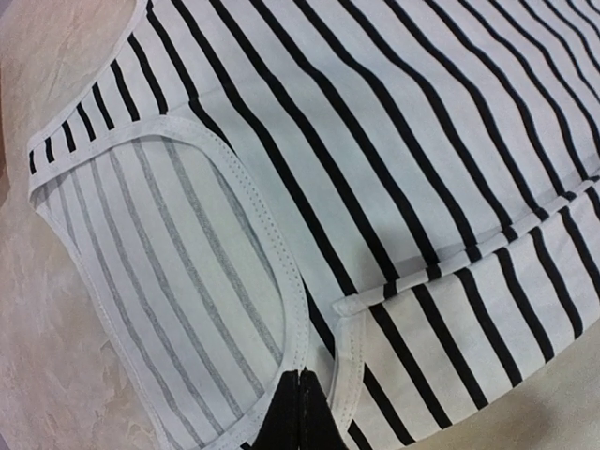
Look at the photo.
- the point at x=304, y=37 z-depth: 140 mm
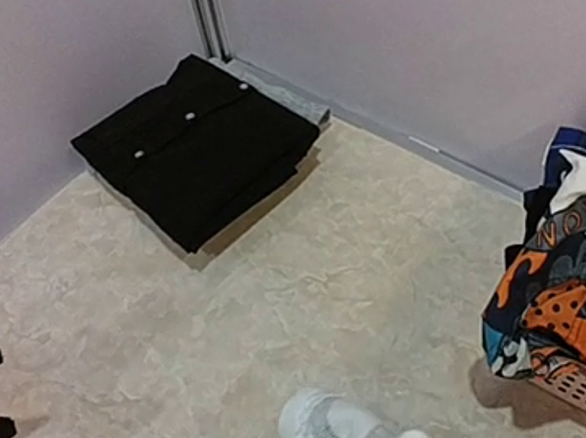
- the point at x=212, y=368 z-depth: 548 mm
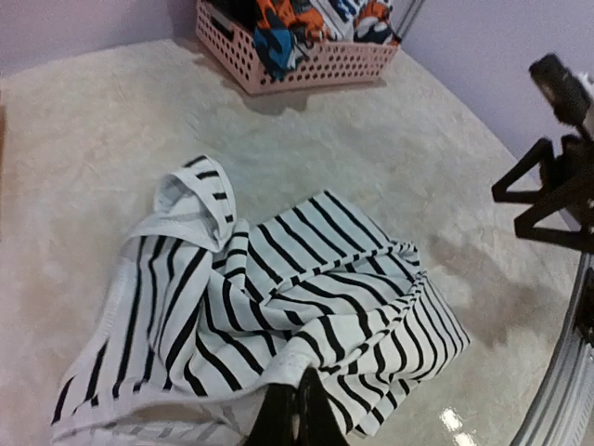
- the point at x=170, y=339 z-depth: 204 mm
